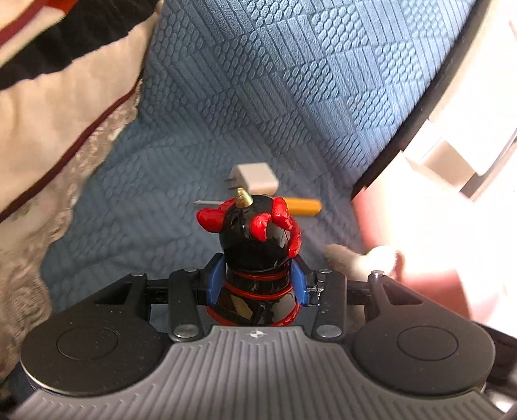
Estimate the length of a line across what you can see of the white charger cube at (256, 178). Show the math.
Real size ≈ 5.5 cm
Opposite edges: (230, 178), (277, 178)
Size in the image = 277 − 230 = 47 px
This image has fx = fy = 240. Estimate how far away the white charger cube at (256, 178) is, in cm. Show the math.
Distance = focal length × real size / size in the image = 240 × 5.5 / 47 = 28.1 cm
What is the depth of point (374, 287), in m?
0.08
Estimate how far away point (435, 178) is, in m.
0.33
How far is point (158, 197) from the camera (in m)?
0.23
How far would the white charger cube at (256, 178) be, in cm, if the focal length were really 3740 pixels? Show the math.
Distance = focal length × real size / size in the image = 3740 × 5.5 / 47 = 437.7 cm
